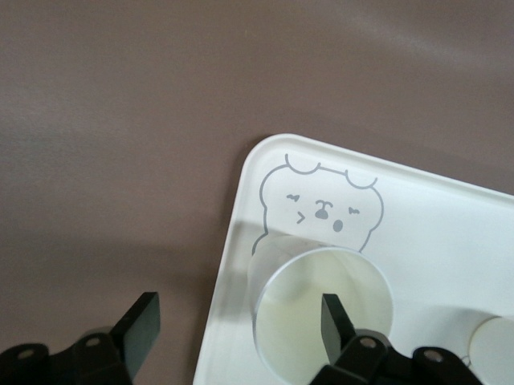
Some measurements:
To avoid a collision with the tray at (436, 233), should the gripper sidestep left or right?
=> left
Taking the cup at (293, 329) as reference, does the tray at (436, 233) lie to the right or left of it in the picture?
=> right
can you tell me if the tray at (436, 233) is down or up from the cup at (293, 329) in the picture?
=> up
